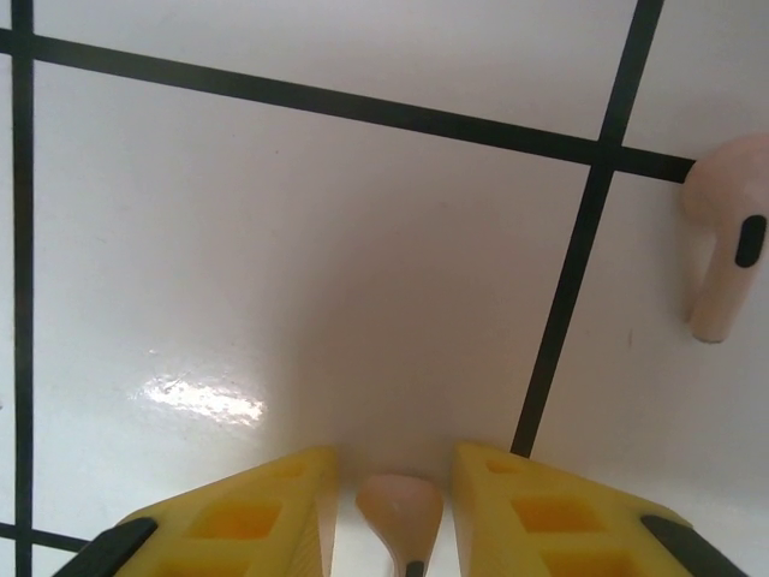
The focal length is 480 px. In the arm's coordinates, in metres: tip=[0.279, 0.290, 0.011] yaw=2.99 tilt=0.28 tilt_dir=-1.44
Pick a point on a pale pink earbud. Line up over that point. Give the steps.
Pale pink earbud: at (725, 192)
Where the gripper would land: (394, 468)
Offset right in the picture ≈ 0.052 m
Offset up in the picture ≈ 0.052 m
Picture right, in the arm's axes = (cos(yaw), sin(yaw)) = (cos(2.99), sin(2.99)) = (-0.989, 0.151)
Picture up, in the arm's axes = (-sin(yaw), cos(yaw)) = (-0.151, -0.989)
Move = offset right · picture right + offset up · picture up = 0.052 · (-0.989, 0.151) + 0.052 · (-0.151, -0.989) = (-0.059, -0.044) m
Goal = tip + move = (0.279, 0.290) + (-0.059, -0.044) = (0.220, 0.246) m
Length of the move = √((-0.059)² + (-0.044)²) = 0.074 m
Lined up before moving (within 0.02 m)? 0.074 ≥ 0.02, so no
